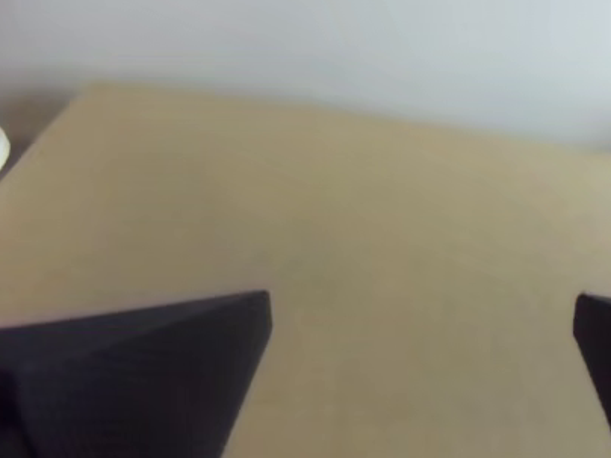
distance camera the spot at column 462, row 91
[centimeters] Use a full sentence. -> The depth at the spot at column 462, row 91 is 64.4 centimetres.
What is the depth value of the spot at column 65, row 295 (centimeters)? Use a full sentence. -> The image puts the spot at column 65, row 295 at a depth of 31.2 centimetres.
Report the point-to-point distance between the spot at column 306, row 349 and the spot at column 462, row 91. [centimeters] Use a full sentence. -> The segment joining the spot at column 306, row 349 and the spot at column 462, row 91 has a length of 47.0 centimetres.
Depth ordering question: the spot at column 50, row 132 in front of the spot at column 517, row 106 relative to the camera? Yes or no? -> Yes
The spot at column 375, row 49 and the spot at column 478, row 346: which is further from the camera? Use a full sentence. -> Comparing the spot at column 478, row 346 and the spot at column 375, row 49, the more distant object is the spot at column 375, row 49.
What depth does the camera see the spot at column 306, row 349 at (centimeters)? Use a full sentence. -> The camera is separated from the spot at column 306, row 349 by 30.3 centimetres.
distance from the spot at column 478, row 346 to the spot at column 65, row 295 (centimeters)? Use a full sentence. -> A string stretched from the spot at column 478, row 346 to the spot at column 65, row 295 would measure 26.6 centimetres.
